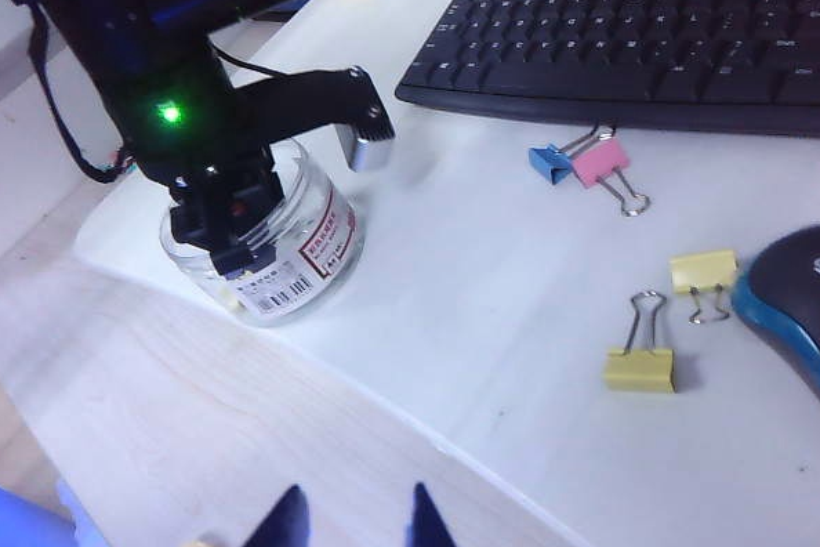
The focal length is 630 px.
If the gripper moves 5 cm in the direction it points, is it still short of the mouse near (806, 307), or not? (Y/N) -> Y
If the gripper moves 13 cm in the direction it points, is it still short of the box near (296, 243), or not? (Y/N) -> Y
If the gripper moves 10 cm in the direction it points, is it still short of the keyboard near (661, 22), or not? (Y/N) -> Y
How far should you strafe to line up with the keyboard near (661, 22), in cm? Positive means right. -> +13.7
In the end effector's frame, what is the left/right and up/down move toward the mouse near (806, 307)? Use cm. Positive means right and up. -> (+13.6, -4.5)
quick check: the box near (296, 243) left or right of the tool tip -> left
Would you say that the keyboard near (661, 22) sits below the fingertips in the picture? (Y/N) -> N
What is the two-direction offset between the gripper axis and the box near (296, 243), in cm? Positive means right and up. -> (-6.3, -9.4)
